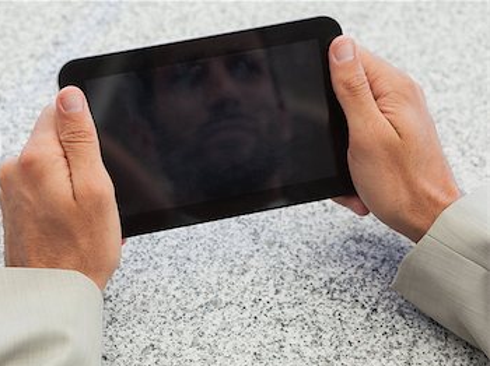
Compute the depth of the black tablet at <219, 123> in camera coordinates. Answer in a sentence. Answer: I'd say 990 millimeters.
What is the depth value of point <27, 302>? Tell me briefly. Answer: Roughly 922 millimeters.
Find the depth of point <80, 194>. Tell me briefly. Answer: About 959 millimeters.
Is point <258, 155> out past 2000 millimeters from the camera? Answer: No.
